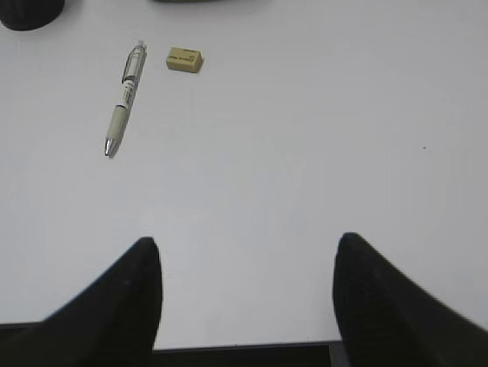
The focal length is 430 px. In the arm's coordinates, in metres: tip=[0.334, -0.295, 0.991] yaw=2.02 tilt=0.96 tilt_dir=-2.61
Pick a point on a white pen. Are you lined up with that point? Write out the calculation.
White pen: pixel (136, 59)
Going straight down, the gripper lands at: (277, 363)
Error right in the image ≈ -0.134 m
Error up in the image ≈ 0.296 m
Image right, in the arm's axes = (cos(yaw), sin(yaw)) = (cos(2.02), sin(2.02)) = (-0.434, 0.901)
Image up, in the arm's axes = (-sin(yaw), cos(yaw)) = (-0.901, -0.434)
Move = error right × image right + error up × image up = -0.134 × (-0.434, 0.901) + 0.296 × (-0.901, -0.434) = (-0.209, -0.249) m
Target = tip + move = (0.334, -0.295) + (-0.209, -0.249) = (0.125, -0.544) m
Distance to move = √((-0.209)² + (-0.249)²) = 0.325 m
Lined up (within 0.02 m)? 0.325 ≥ 0.02, so no
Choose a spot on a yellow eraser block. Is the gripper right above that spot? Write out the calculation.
Yellow eraser block: pixel (183, 59)
Going straight down, the gripper lands at: (277, 363)
Error right in the image ≈ -0.081 m
Error up in the image ≈ 0.282 m
Image right, in the arm's axes = (cos(yaw), sin(yaw)) = (cos(2.02), sin(2.02)) = (-0.434, 0.901)
Image up, in the arm's axes = (-sin(yaw), cos(yaw)) = (-0.901, -0.434)
Move = error right × image right + error up × image up = -0.081 × (-0.434, 0.901) + 0.282 × (-0.901, -0.434) = (-0.219, -0.195) m
Target = tip + move = (0.334, -0.295) + (-0.219, -0.195) = (0.115, -0.490) m
Distance to move = √((-0.219)² + (-0.195)²) = 0.293 m
Lined up (within 0.02 m)? 0.293 ≥ 0.02, so no
